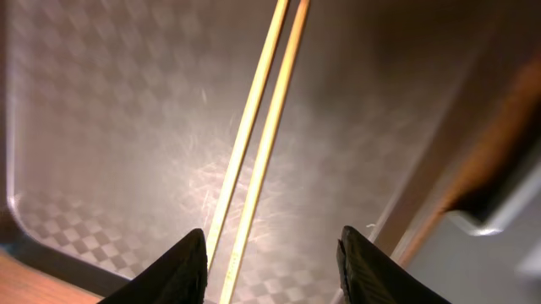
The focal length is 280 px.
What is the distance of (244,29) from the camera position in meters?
0.154

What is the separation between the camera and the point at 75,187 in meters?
0.205

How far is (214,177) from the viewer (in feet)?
0.606

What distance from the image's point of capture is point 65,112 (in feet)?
0.613

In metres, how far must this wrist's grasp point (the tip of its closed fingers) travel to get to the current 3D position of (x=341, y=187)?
0.092

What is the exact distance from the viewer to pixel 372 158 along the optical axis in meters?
0.165

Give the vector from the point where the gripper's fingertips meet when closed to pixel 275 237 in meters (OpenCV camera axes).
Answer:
(0.005, 0.026, 0.097)

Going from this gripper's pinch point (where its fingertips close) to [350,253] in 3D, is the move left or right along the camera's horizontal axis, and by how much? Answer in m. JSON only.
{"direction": "right", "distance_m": 0.024}

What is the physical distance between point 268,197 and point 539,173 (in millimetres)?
146

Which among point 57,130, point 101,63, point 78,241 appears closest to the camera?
point 101,63

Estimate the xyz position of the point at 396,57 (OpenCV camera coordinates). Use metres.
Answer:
(0.069, -0.050, 0.146)

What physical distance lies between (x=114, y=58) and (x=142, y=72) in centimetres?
2.0

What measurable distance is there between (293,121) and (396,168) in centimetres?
6.8

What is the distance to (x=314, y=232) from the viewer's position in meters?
0.186

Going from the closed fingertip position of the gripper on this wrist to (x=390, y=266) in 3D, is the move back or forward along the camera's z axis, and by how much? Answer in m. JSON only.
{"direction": "back", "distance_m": 0.026}

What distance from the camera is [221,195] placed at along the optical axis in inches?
7.40

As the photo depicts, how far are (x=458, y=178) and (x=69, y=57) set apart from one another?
9.85 inches

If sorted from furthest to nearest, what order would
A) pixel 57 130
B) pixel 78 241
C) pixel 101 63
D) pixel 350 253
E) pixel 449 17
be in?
pixel 78 241, pixel 57 130, pixel 101 63, pixel 449 17, pixel 350 253

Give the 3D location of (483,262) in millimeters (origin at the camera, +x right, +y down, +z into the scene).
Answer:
(110, 57, 139)

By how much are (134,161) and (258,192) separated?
8.9 centimetres

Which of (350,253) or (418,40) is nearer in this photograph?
(350,253)

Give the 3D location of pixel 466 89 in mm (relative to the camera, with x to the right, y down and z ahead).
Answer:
(106, -33, 145)

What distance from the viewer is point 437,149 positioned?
15.7 cm

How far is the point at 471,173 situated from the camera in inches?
6.16

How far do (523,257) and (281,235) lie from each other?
126mm

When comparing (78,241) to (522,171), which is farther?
(78,241)

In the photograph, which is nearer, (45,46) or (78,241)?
(45,46)
